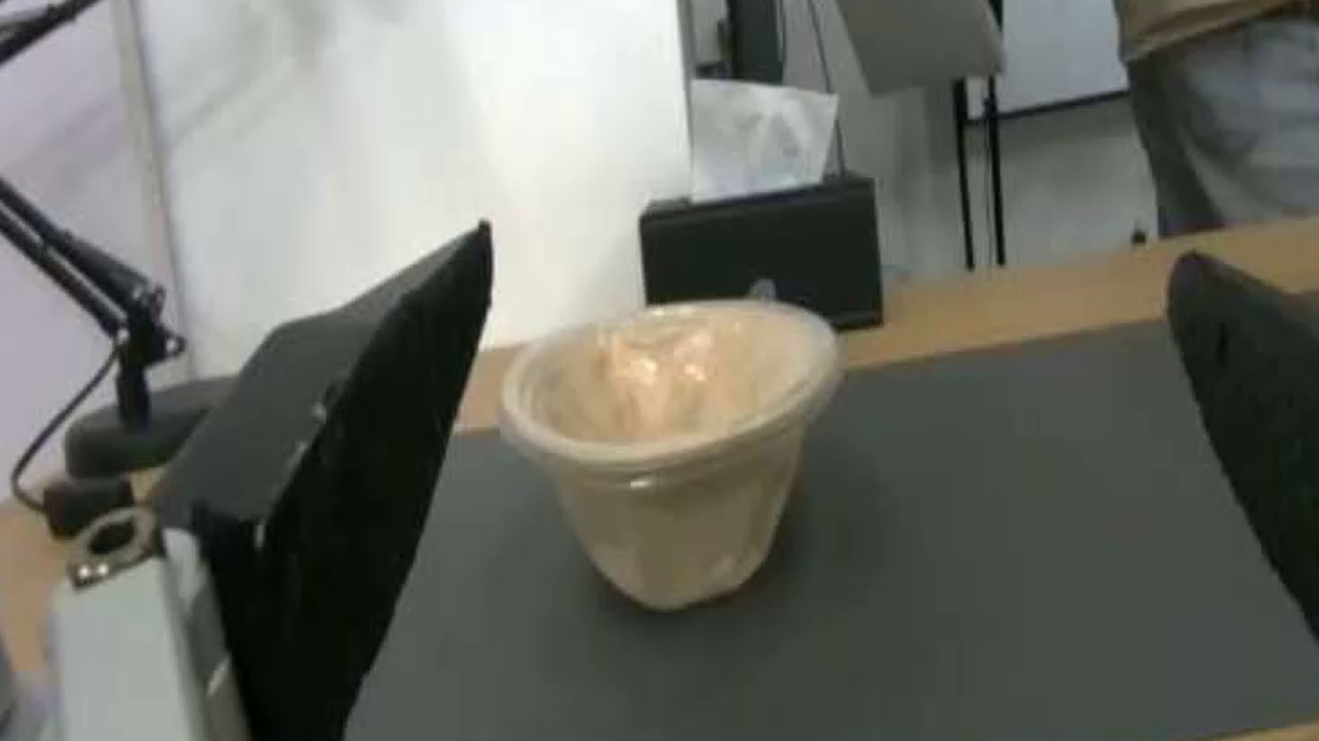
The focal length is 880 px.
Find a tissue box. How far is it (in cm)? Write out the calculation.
Position in the image: (799, 245)
Endpoints: (644, 270), (879, 250)
Size in the image = sqrt((879 - 644)^2 + (270 - 250)^2) = 236 px
Physical size: about 19.7 cm
Depth = focal length * physical size / size in the image = 880 * 19.7 / 236 = 73.5 cm
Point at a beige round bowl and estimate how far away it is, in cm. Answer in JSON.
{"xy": [644, 462], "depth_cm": 30.8}
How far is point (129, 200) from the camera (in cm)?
85.8
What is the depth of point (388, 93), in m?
0.883
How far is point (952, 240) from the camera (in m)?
3.052
